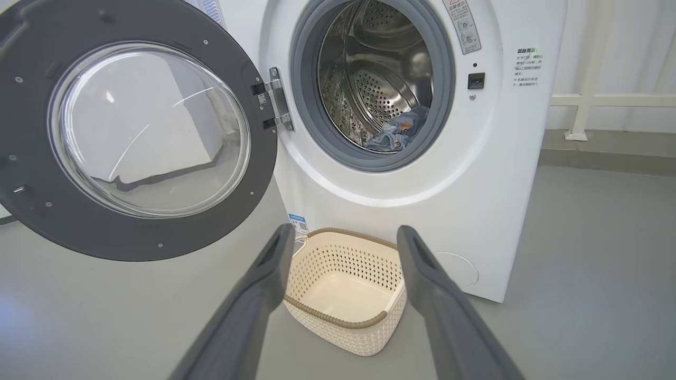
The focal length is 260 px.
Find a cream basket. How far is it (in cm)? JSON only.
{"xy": [343, 285], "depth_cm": 62.3}
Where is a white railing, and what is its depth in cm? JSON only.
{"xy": [597, 100], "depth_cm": 76.8}
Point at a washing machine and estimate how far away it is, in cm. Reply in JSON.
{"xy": [491, 174], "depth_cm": 37.8}
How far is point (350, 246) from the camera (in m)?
0.603
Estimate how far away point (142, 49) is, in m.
0.353
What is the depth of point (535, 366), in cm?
39.7
